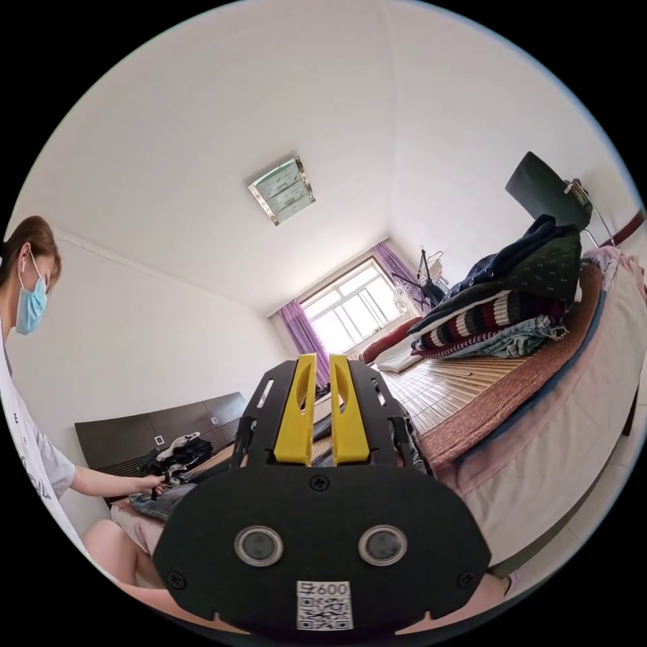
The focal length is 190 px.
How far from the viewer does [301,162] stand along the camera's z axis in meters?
2.004

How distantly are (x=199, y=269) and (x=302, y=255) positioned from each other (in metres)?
2.069

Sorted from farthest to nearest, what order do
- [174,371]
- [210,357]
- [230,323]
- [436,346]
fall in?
[230,323] → [210,357] → [174,371] → [436,346]

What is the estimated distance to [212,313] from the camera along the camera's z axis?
120.26 inches

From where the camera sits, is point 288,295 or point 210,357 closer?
point 210,357

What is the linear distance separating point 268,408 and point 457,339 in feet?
1.306

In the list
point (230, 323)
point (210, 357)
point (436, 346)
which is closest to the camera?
point (436, 346)

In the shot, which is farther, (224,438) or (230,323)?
(230,323)

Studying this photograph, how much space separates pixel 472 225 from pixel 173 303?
4610 millimetres

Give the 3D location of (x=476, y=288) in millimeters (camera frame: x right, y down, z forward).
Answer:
(259, -72, 255)

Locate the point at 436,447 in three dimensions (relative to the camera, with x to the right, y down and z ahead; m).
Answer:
(0.111, 0.114, 0.146)

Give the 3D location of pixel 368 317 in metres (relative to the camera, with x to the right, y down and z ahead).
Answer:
(1.209, -0.349, 5.033)

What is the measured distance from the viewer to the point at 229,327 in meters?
3.333

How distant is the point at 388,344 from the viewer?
1644 mm

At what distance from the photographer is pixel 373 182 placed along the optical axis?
285.6 cm

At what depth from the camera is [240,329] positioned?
11.995 feet

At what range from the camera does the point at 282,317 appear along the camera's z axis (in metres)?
5.309

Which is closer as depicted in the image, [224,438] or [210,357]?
[224,438]

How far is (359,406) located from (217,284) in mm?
3808

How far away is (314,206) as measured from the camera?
111.64 inches

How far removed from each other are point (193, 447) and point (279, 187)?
3.081 metres

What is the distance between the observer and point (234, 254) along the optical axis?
2823mm

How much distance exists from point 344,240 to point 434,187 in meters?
2.293
